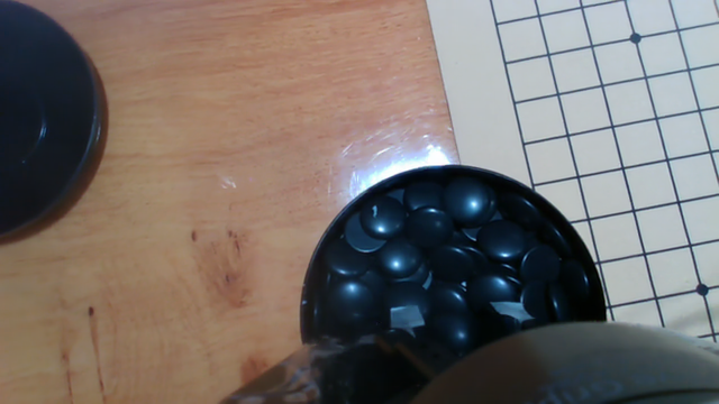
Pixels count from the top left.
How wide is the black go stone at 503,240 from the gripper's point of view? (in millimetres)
To fit around the black go stone at 503,240, the fingers should spread 21mm.

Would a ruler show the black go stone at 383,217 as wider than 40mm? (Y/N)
N

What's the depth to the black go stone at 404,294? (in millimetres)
The black go stone at 404,294 appears at a camera distance of 232mm.

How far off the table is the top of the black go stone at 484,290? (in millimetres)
Measured up from the table, the highest point of the black go stone at 484,290 is at 38mm.

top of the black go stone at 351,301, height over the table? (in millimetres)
The top of the black go stone at 351,301 is 36mm above the table.

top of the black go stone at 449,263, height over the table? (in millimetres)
Measured up from the table, the highest point of the black go stone at 449,263 is at 36mm.

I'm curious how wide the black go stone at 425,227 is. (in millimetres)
For the black go stone at 425,227, the width is 21mm.

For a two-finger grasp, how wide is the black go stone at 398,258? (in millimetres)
A grasp on the black go stone at 398,258 requires a jaw opening of about 18mm.

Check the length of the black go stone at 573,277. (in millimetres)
Along its longest axis, the black go stone at 573,277 measures 17mm.

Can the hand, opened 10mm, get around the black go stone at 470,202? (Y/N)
N

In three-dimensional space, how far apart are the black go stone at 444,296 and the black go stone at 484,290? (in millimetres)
The vector from the black go stone at 444,296 to the black go stone at 484,290 has a length of 18mm.

